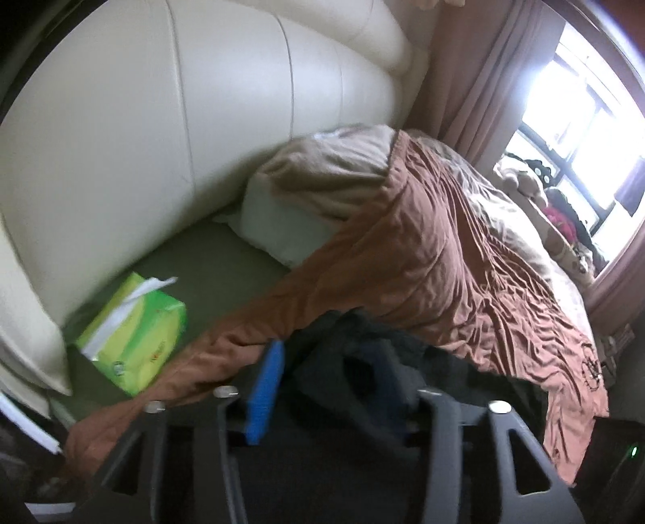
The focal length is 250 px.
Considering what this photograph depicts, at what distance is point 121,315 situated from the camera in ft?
0.620

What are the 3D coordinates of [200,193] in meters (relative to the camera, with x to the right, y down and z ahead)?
(-0.174, -0.121, 0.307)

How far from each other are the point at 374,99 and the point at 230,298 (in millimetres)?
807

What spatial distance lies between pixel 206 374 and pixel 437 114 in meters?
1.476

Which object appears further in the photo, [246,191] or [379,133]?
[379,133]

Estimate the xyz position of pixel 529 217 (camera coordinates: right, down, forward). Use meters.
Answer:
(1.288, -0.382, 1.110)

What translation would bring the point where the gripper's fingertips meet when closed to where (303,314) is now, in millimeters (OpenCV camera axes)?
(-27, 14, 202)

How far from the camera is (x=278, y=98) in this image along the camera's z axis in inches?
12.85

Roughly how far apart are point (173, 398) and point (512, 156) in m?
2.062

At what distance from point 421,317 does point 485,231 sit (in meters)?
0.577

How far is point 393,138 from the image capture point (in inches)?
22.46

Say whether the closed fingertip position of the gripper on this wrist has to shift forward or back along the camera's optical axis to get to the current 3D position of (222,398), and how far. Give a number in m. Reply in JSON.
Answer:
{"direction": "back", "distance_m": 0.061}

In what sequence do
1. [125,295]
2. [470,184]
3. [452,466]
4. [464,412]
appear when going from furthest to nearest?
1. [470,184]
2. [125,295]
3. [464,412]
4. [452,466]

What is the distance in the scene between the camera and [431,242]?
35.6cm

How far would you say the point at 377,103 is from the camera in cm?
72.5

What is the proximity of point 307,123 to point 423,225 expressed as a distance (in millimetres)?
308

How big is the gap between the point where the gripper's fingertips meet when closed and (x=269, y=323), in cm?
19.7

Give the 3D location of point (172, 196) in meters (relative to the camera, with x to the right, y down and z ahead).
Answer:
(-0.193, -0.106, 0.262)

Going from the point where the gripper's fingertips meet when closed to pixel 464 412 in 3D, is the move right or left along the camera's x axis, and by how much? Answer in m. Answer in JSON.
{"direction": "right", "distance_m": 0.048}

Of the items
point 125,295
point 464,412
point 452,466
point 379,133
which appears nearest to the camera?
point 452,466

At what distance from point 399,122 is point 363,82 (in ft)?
2.019

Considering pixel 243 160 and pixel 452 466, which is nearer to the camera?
pixel 452 466

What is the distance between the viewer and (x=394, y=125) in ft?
3.308

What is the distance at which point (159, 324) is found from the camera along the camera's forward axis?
0.742ft

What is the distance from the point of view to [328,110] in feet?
1.548

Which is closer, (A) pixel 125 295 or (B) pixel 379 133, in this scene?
(A) pixel 125 295

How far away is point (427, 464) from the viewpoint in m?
0.045
